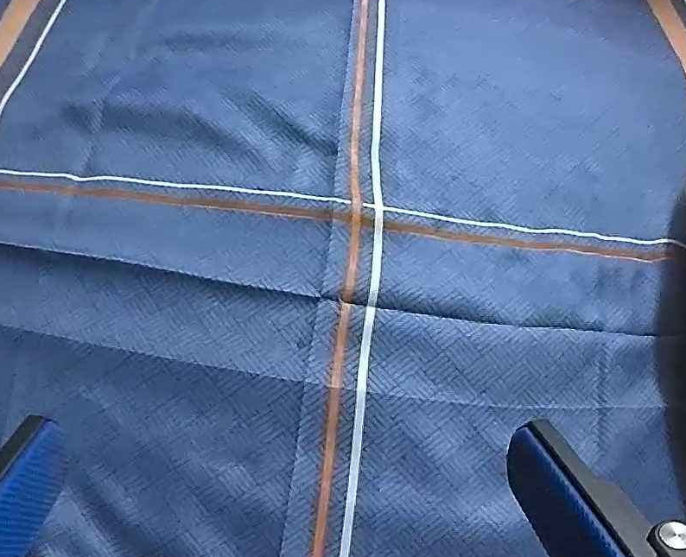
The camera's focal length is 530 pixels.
Give me the depth of the spot at pixel (472,384). Tell me briefly. Looks like 197 millimeters.
Camera-wise, the spot at pixel (471,466) or the spot at pixel (534,424), which is closer? Answer in a sentence. That's the spot at pixel (534,424).
farther from camera: the spot at pixel (22,414) or the spot at pixel (627,275)? Answer in a sentence. The spot at pixel (627,275) is further away.
Depth estimate for the spot at pixel (608,423), please. Tell me briefly. Looks like 193 millimeters.
I want to know how far the spot at pixel (668,368) is from the camera. Tell me briefly. Roughly 202 millimeters from the viewpoint.
